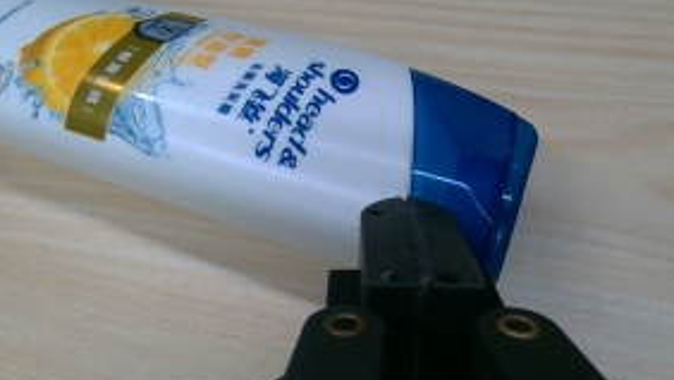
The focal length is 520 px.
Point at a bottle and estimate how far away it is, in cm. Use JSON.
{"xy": [261, 125], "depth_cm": 12.2}
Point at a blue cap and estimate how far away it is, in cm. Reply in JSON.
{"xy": [476, 142], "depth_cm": 11.6}
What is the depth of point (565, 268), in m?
0.13
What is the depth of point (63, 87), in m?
0.14
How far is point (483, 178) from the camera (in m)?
0.11
